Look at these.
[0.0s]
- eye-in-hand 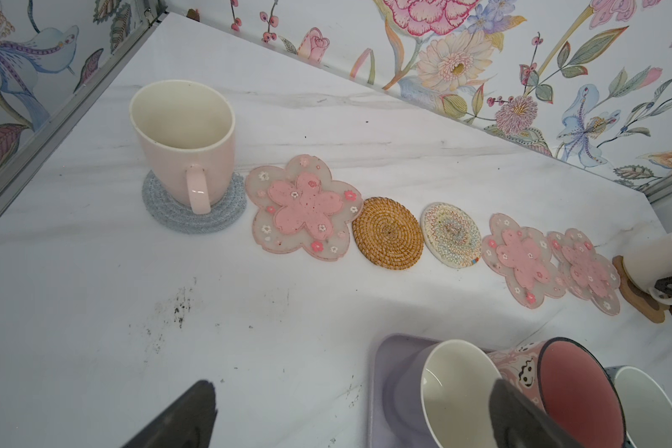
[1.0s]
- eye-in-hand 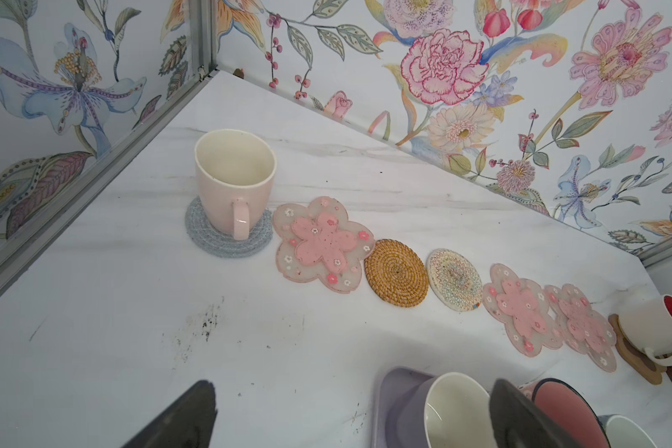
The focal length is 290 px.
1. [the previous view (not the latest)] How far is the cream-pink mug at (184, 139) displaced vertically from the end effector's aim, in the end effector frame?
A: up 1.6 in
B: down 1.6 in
A
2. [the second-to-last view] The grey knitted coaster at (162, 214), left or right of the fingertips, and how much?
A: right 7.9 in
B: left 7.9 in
B
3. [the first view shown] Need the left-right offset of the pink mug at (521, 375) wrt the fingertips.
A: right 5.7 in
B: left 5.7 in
A
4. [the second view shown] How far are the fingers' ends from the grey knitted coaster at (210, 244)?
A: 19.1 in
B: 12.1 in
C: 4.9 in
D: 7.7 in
B
